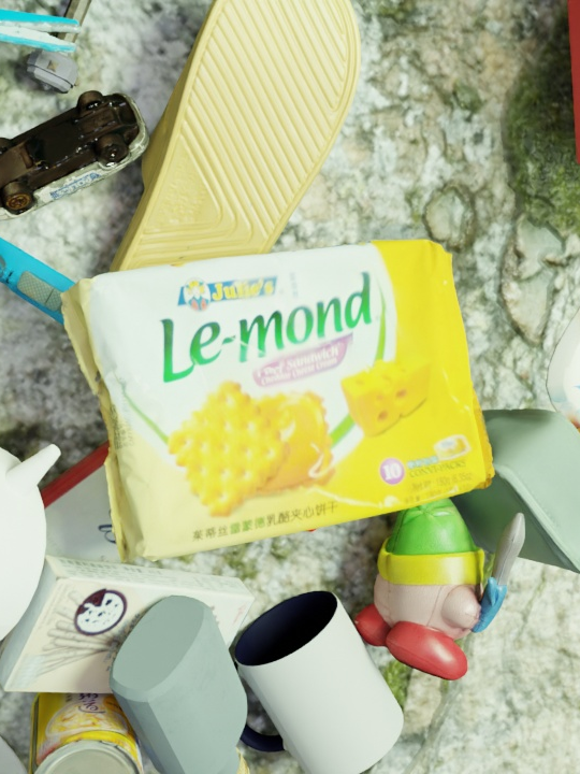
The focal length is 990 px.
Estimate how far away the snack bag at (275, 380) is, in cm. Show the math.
Endpoints: (103, 419), (467, 342)
True size ≈ 21.8 cm
Apparent size = sqrt((467 - 103)^2 + (419 - 342)^2) = 372 px
Depth = focal length * true size / apparent size = 990 * 21.8 / 372 = 58.0 cm
